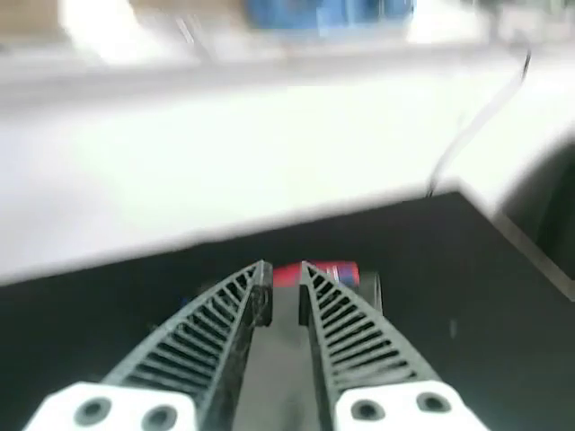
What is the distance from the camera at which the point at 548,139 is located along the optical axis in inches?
28.48

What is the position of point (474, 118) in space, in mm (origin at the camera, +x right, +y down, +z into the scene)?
(292, -139, 623)

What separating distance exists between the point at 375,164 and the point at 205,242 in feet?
0.909

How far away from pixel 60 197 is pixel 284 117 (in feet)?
0.927

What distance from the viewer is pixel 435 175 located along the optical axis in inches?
26.69

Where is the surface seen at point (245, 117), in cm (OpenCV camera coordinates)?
(-4.4, -11.1, 49.0)

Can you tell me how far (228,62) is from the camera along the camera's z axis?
1.409 ft

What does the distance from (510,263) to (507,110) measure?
25.4cm

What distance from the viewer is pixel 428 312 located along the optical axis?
0.480 m

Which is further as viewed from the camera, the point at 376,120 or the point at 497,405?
the point at 376,120

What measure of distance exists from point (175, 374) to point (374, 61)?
48.6 cm

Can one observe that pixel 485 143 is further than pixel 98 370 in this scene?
Yes

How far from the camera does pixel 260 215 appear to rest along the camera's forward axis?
598 mm

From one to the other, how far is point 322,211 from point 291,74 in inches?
8.56

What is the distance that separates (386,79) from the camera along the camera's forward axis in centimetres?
52.3

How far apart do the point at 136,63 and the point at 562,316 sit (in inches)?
21.50

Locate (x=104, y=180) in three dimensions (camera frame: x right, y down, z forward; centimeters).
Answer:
(-21.1, -3.5, 48.6)

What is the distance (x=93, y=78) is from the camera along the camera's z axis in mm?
407

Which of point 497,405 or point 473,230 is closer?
point 497,405

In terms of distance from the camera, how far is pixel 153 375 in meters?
0.083

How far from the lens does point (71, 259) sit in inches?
21.14
